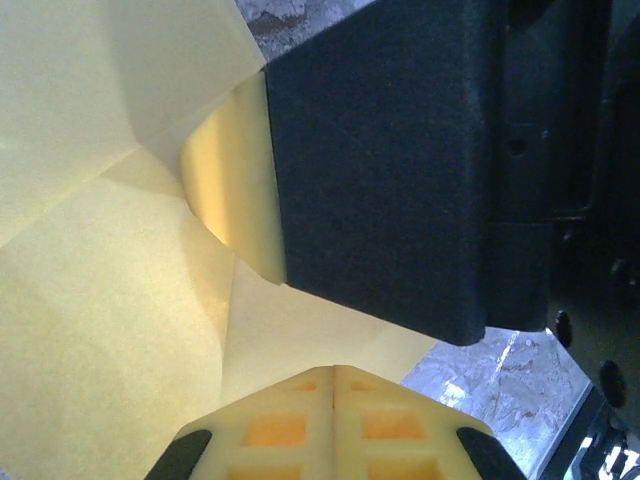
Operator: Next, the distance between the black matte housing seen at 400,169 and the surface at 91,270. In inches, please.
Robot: Looks like 2.7 in.
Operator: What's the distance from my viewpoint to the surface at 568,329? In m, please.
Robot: 0.066 m from the camera.
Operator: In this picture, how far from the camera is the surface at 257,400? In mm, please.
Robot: Maybe 73 mm.
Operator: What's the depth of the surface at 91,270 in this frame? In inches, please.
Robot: 3.3 in.
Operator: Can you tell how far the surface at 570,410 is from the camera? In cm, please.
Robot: It's roughly 25.6 cm from the lens.
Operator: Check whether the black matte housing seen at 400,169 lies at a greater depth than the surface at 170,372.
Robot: nope
